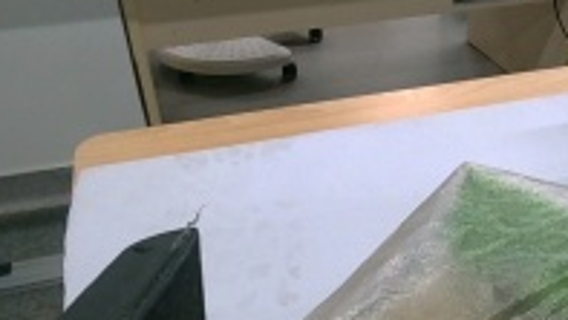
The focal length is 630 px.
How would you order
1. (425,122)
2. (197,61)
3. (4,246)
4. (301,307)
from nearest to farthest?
(301,307), (425,122), (4,246), (197,61)

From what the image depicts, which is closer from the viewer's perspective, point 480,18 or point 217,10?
point 217,10

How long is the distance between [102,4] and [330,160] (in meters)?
1.069

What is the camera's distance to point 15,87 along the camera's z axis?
1449 mm

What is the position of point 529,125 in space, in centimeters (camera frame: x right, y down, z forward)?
(20.0, -2.8, 50.0)

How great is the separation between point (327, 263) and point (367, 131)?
0.165m

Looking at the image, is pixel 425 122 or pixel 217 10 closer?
pixel 425 122

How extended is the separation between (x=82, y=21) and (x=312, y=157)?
3.524ft

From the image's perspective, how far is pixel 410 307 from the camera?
16.3 cm

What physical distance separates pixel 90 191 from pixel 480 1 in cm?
140.6

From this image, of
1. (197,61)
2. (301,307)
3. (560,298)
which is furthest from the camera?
(197,61)

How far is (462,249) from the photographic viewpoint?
0.176m

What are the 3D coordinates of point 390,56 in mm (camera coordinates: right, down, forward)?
(376, -357, 2203)

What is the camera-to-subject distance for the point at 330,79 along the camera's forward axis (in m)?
2.071

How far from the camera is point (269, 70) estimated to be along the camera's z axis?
214.4cm

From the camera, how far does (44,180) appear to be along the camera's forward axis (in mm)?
1562

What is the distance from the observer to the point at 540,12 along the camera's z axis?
5.907 feet

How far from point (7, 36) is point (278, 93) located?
2.689 feet

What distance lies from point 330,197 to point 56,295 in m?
1.019

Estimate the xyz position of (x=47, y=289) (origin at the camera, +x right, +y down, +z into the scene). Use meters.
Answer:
(-0.479, 0.267, 1.305)

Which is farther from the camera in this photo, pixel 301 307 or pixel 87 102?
pixel 87 102

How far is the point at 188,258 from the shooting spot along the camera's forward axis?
0.312 feet

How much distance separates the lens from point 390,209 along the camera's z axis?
0.414m
